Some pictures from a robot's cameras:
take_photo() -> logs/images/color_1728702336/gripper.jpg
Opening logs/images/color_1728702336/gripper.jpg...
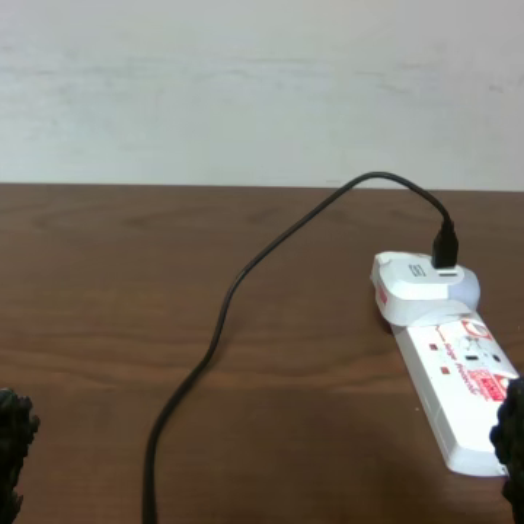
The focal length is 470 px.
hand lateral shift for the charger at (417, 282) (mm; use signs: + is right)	114
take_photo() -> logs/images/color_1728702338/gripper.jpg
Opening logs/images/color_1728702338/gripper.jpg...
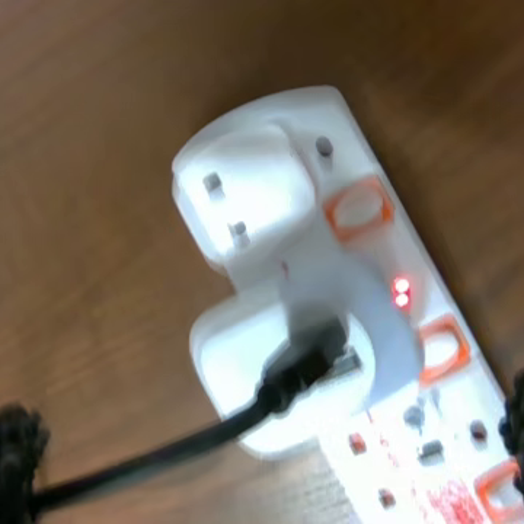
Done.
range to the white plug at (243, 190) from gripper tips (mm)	89
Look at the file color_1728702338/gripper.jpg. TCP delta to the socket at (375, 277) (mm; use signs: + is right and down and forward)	(35, -11, 49)
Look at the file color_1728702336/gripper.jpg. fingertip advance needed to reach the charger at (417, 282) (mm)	223
